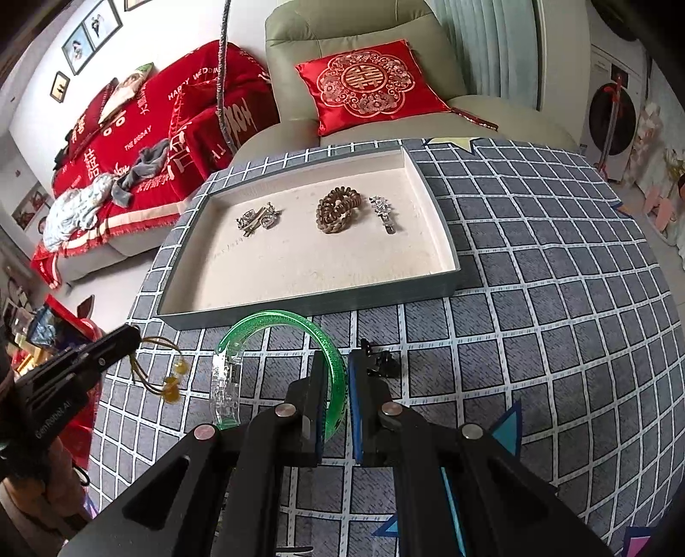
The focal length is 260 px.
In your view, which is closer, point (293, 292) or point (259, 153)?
point (293, 292)

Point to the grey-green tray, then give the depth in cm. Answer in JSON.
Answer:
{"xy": [308, 304], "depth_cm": 20.9}

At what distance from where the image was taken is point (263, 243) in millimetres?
293

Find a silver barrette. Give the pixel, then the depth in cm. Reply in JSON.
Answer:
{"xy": [383, 212], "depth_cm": 27.0}

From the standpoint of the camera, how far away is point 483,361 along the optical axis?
0.171 meters

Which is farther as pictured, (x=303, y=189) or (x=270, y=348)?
(x=303, y=189)

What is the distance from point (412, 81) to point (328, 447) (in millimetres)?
930

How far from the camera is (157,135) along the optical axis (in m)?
1.105

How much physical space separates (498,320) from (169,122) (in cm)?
172.4

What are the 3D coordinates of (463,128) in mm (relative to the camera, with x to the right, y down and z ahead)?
(328, -419, 519)

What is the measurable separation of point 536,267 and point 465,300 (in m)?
0.090

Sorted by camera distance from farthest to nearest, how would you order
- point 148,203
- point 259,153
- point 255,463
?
point 148,203 → point 259,153 → point 255,463

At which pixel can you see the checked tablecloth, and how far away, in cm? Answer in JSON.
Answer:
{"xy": [535, 321], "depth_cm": 17.4}

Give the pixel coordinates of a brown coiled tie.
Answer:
(338, 210)

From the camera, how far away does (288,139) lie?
2.098ft

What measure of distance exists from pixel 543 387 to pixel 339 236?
23.8 centimetres

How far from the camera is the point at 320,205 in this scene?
0.959ft

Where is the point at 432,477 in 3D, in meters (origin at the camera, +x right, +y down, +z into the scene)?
(0.023, 0.045, 0.049)

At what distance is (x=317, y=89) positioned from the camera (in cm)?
68.0

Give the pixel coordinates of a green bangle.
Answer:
[273, 320]

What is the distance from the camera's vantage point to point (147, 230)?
101.7cm

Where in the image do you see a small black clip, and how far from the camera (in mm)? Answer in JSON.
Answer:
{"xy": [379, 364], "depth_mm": 182}

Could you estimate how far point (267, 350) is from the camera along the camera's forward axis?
0.724ft
